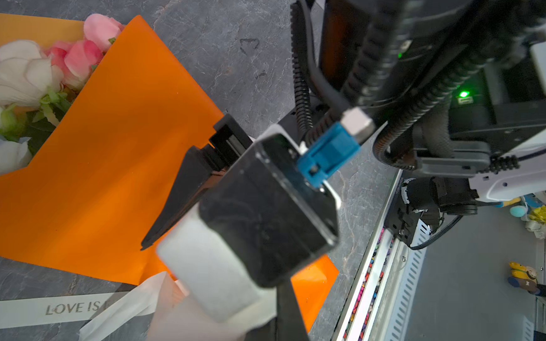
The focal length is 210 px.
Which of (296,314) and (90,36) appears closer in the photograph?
(296,314)

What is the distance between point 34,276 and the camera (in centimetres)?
24.2

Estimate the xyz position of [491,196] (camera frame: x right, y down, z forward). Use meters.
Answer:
(0.321, 0.035, 0.311)

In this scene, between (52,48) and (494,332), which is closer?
(52,48)

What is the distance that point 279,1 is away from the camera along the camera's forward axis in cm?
46.9

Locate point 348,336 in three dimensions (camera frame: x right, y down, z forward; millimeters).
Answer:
(126, 261, 359)

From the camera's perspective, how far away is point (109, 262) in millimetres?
239

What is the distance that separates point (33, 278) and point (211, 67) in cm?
35.8

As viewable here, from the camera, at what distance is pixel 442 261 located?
1.538 ft

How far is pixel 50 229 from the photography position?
22.3cm

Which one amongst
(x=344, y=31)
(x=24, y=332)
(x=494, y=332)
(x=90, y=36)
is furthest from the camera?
(x=494, y=332)

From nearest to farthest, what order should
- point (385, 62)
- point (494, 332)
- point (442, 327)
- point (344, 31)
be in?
point (385, 62) < point (344, 31) < point (442, 327) < point (494, 332)

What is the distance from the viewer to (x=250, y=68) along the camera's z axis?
0.404 metres

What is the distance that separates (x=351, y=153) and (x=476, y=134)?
127 millimetres

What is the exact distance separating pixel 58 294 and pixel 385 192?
543 mm

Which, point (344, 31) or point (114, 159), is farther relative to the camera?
point (114, 159)

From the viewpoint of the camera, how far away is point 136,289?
25.0 cm

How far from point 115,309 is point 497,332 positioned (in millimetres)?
747

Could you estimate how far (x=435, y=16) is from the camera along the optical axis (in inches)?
2.79

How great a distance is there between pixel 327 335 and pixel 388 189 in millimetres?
292

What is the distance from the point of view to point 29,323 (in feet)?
0.767

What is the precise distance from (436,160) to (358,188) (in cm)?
30.2

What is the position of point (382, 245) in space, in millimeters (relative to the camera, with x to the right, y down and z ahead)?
(217, 139, 424)
